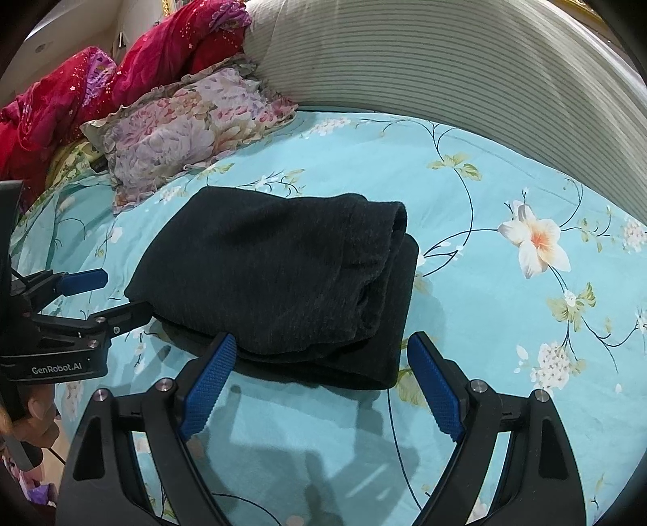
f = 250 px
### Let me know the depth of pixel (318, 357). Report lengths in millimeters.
roughly 135 mm

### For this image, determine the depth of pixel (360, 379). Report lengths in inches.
roughly 5.6 in

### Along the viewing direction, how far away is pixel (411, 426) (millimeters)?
roughly 135 mm

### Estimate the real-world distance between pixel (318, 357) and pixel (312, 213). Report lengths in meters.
roughly 0.089 m

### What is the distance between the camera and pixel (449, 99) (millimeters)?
roughly 278 mm

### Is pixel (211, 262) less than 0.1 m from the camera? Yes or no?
no

